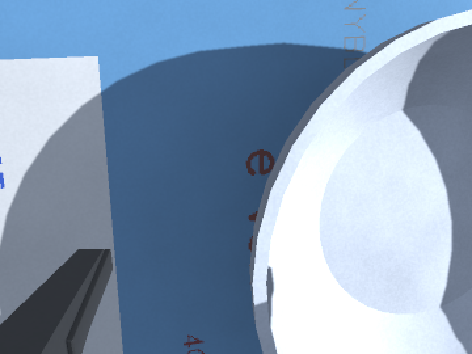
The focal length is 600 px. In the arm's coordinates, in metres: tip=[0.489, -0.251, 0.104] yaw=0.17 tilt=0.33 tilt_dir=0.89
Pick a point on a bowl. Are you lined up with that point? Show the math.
Bowl: at (437, 209)
Where the gripper would land: (278, 220)
Offset right in the image ≈ 0.053 m
Offset up in the image ≈ -0.005 m
Image right, in the arm's axes = (cos(yaw), sin(yaw)) = (cos(0.17), sin(0.17)) = (0.986, 0.169)
Image up, in the arm's axes = (-sin(yaw), cos(yaw)) = (-0.169, 0.986)
Move = offset right × image right + offset up × image up = 0.053 × (0.986, 0.169) + (-0.005) × (-0.169, 0.986) = (0.053, 0.004) m
New position = tip + move = (0.489, -0.251) + (0.053, 0.004) = (0.542, -0.247) m
Length of the move = √(0.053² + 0.004²) = 0.053 m
Lined up (within 0.02 m)? 0.053 ≥ 0.02, so no
